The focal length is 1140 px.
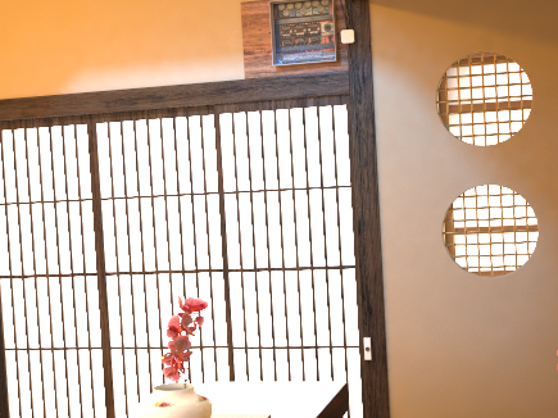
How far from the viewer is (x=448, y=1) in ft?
17.1

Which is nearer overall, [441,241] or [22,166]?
[441,241]

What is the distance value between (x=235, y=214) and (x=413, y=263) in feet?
7.67

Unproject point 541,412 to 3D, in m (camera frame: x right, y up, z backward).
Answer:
(1.18, -0.92, -5.20)

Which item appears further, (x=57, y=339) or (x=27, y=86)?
(x=57, y=339)

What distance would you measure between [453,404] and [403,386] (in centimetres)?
24

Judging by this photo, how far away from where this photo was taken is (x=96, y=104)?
18.4 ft

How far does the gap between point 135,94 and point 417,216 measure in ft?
4.89

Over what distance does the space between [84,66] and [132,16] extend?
35 cm

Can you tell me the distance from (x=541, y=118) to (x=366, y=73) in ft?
2.65

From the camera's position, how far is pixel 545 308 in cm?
517

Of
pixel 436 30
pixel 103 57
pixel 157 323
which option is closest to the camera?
pixel 436 30

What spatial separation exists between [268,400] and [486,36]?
2.34 m

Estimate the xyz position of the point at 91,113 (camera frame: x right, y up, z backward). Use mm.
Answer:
(-935, 477, -5637)

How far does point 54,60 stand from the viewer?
5650 mm

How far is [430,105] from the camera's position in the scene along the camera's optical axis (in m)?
5.24

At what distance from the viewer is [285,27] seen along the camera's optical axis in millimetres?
5359

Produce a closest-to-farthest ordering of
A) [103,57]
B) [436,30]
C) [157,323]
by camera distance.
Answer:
[436,30] → [103,57] → [157,323]

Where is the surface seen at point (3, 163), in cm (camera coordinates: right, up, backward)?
(-142, 24, -580)

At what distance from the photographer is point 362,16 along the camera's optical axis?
5.28 metres

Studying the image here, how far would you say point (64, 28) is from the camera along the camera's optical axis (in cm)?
563

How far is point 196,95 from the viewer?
548cm
